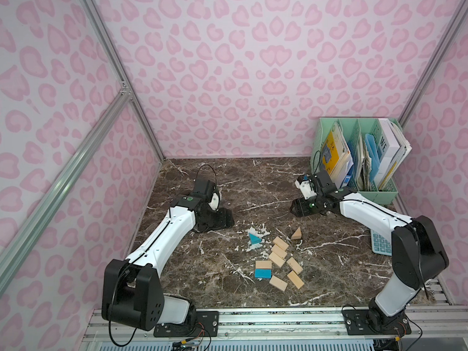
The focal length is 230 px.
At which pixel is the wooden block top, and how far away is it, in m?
(278, 241), 0.922 m
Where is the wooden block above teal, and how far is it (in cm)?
(260, 265), 86.4 cm
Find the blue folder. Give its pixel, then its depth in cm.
(371, 146), 92.2 cm
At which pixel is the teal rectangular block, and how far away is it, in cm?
(258, 273), 84.4 cm
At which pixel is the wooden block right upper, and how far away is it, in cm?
(291, 261), 87.3 cm
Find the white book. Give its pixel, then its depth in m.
(395, 148), 0.903 m
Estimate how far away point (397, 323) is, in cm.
74.3
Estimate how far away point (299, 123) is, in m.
1.121
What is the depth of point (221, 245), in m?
0.924
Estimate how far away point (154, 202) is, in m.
1.061
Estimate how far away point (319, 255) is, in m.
0.897
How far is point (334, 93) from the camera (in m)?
1.007
